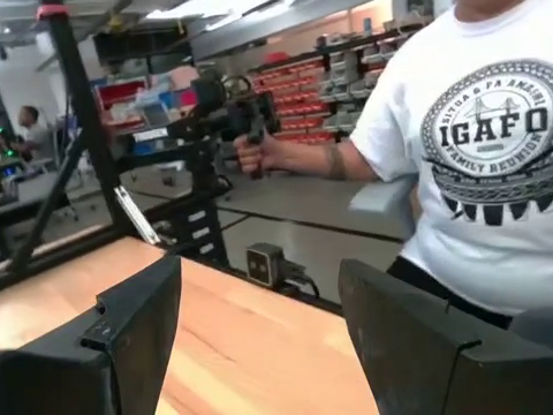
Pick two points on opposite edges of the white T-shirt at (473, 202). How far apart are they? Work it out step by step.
Actual size ≈ 47.6 cm
Edge pixels: (473, 23), (473, 302)
Size in the image = 302 - 23 = 279 px
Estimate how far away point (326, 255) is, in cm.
218.9
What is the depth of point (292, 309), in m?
0.425
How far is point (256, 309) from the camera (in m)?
0.441
